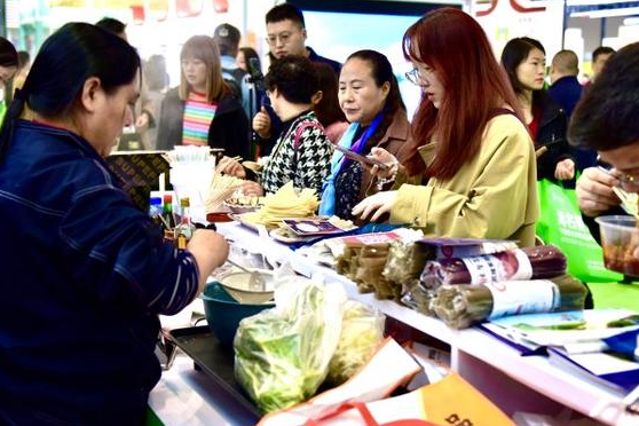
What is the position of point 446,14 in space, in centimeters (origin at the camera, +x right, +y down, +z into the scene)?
(38, -59, 229)

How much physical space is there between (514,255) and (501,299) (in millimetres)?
149

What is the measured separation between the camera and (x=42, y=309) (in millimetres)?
1562

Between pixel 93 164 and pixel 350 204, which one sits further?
pixel 350 204

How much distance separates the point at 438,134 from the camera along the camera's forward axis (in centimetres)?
230

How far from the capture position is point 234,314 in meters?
1.84

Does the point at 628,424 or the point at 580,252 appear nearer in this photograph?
the point at 628,424

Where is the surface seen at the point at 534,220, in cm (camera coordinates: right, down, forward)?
(62, 2, 226)

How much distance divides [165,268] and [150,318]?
0.66ft

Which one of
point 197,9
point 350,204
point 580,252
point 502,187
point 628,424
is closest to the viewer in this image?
point 628,424

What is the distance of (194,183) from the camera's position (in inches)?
105

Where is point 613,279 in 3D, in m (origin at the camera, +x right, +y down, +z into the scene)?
(1.73, 0.39, 4.57)

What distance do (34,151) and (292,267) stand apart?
2.79 ft

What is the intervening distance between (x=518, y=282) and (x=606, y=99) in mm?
449

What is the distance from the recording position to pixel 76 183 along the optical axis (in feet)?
4.91

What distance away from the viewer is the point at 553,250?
1.71m

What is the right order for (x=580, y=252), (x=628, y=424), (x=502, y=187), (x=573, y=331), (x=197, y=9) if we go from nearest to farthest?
(x=628, y=424) → (x=573, y=331) → (x=502, y=187) → (x=580, y=252) → (x=197, y=9)

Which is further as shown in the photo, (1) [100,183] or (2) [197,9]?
(2) [197,9]

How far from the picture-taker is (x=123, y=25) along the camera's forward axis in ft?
16.8

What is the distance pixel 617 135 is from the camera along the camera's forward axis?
1331 millimetres

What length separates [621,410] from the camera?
124 cm

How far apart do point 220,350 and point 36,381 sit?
1.52 feet

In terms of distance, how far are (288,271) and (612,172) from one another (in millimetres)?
865
